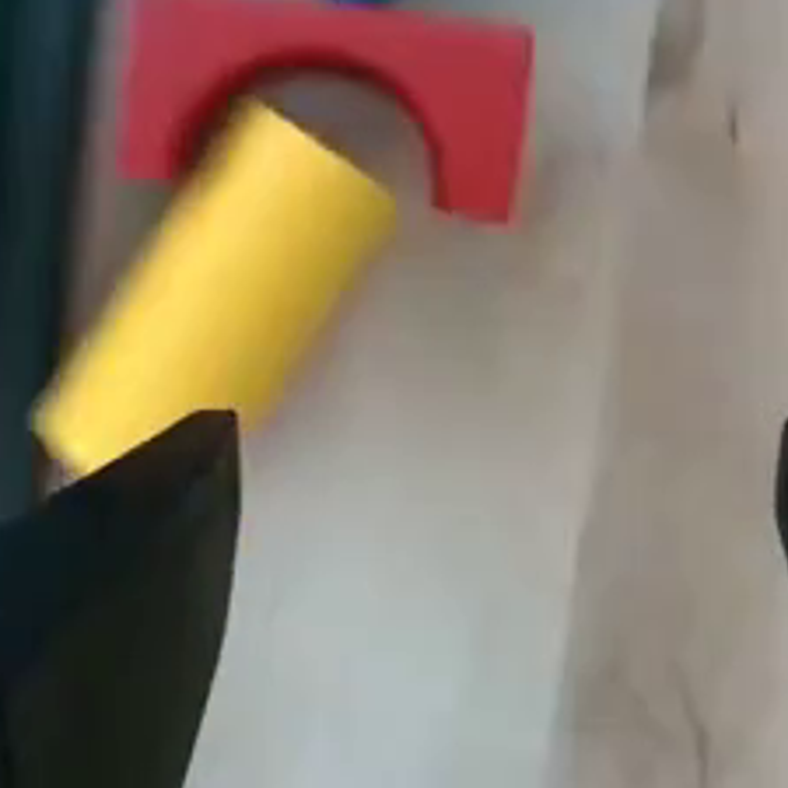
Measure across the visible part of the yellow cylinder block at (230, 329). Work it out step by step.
True span ≈ 2.9 cm
Edge pixels: (133, 264), (290, 369)
Span in the image = √((290 - 133)² + (369 - 264)²) = 189 px
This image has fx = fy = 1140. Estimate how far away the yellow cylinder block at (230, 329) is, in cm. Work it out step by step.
Distance from the camera = focal length × true span / span in the image = 1140 × 2.9 / 189 = 17.5 cm
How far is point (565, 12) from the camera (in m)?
0.194
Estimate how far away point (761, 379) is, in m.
0.204
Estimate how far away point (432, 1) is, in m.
0.192
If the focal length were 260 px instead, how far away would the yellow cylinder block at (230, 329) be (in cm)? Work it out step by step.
Distance from the camera = focal length × true span / span in the image = 260 × 2.9 / 189 = 4.0 cm
